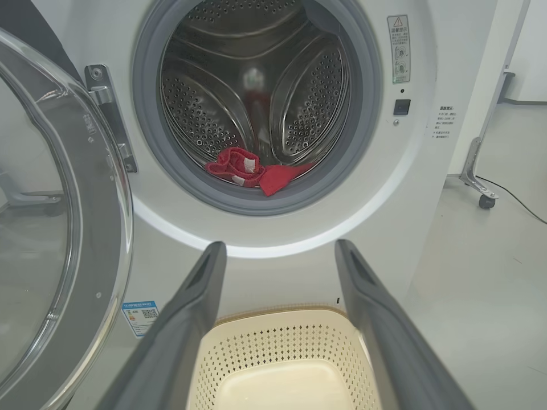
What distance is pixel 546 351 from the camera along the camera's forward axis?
0.538m

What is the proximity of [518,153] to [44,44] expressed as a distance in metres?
2.000

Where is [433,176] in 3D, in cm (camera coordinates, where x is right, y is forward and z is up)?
(24.4, 42.1, 4.4)

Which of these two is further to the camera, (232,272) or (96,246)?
(232,272)

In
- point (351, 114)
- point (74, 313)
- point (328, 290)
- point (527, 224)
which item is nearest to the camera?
point (74, 313)

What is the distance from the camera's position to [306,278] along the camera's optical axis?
511mm

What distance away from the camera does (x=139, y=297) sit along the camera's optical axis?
19.61 inches

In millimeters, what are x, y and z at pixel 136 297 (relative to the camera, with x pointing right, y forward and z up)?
(-243, 497, -165)

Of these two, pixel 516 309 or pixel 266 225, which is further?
pixel 516 309

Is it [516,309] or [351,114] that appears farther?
[516,309]

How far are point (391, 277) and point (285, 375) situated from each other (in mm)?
263

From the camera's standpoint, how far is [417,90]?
0.367 meters

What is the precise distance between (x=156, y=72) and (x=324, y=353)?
0.510 metres

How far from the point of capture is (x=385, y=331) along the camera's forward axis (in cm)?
6.4

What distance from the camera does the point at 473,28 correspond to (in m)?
0.317

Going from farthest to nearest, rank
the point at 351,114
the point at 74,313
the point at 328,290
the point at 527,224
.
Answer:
the point at 527,224 > the point at 328,290 > the point at 351,114 > the point at 74,313

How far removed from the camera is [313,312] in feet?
1.554

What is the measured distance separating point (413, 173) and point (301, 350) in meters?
0.358

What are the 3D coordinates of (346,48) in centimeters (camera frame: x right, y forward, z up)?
(9.3, 34.6, 19.9)

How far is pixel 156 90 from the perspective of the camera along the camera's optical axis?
34.5 centimetres

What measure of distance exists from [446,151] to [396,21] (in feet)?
0.633

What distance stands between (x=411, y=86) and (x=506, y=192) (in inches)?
42.92

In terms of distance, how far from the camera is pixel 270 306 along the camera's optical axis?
0.539 metres
